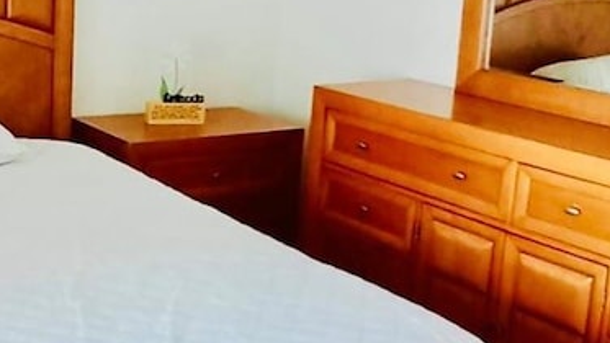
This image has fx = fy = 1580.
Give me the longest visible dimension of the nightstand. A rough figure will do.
About 0.7m

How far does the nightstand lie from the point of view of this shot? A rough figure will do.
About 4.4m

